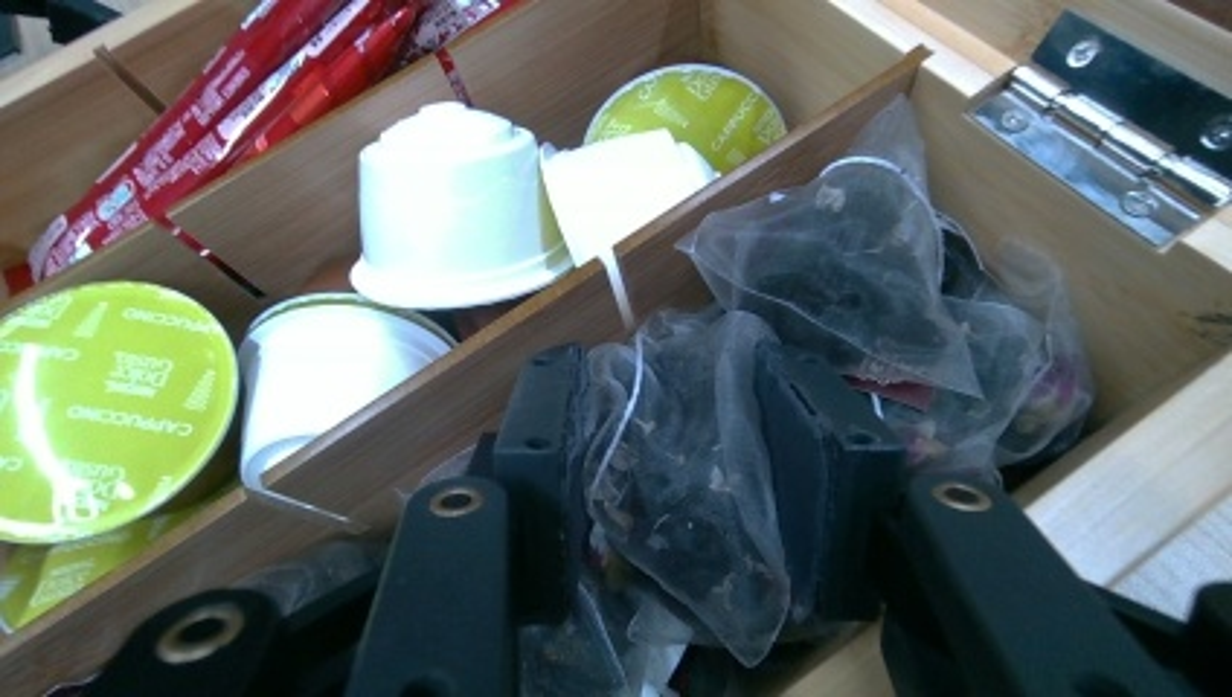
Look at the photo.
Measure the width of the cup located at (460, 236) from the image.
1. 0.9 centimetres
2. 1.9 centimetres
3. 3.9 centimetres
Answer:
3. 3.9 centimetres
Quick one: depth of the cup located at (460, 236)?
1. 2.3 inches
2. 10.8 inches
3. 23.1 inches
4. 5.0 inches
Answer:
4. 5.0 inches
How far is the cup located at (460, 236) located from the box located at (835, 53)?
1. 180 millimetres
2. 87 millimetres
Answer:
2. 87 millimetres
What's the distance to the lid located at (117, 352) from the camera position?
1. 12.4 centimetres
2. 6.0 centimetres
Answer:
1. 12.4 centimetres
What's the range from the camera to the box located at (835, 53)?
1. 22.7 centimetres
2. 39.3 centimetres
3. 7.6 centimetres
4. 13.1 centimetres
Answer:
4. 13.1 centimetres
